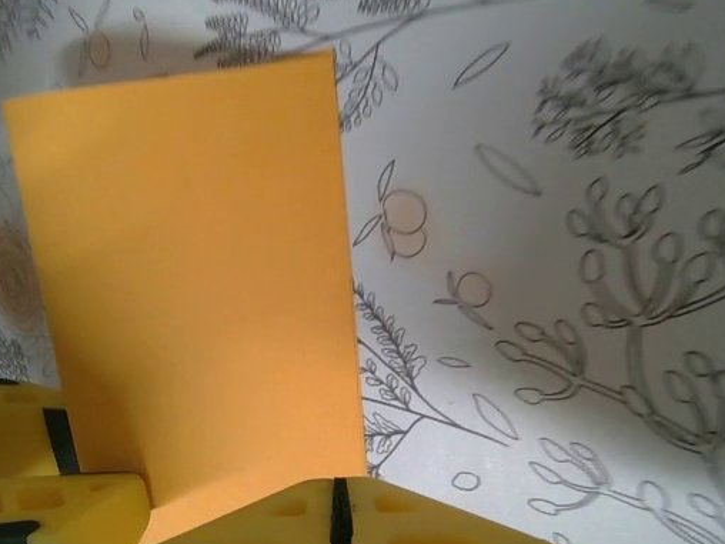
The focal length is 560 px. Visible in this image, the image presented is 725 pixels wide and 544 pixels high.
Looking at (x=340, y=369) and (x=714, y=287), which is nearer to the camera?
(x=714, y=287)

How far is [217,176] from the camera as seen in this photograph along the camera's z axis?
124mm

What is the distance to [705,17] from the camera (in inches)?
3.22

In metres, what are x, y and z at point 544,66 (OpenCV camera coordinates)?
(0.030, -0.034, 0.094)

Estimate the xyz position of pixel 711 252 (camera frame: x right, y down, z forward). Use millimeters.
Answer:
(53, -3, 87)

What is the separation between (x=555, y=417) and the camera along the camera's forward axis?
0.104 meters

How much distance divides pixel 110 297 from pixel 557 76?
112 millimetres

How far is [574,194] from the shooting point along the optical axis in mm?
95

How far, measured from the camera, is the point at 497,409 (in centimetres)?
11.0

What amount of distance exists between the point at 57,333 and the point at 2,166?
80mm

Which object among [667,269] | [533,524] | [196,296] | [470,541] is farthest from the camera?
[196,296]

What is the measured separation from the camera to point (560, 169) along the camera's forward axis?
96 millimetres

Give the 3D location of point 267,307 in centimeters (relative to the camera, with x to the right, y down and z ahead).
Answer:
(-2.2, 0.8, 12.9)

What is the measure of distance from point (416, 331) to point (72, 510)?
0.288 feet

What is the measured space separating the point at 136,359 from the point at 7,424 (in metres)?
0.061

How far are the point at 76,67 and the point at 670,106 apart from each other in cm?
14.8

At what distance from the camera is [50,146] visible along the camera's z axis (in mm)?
130

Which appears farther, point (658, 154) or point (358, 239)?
point (358, 239)

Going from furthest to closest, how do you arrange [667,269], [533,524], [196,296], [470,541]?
[196,296], [533,524], [667,269], [470,541]

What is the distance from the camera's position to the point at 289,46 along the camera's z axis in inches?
4.63

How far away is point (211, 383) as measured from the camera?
13.8 centimetres

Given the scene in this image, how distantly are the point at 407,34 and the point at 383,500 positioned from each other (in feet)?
0.264
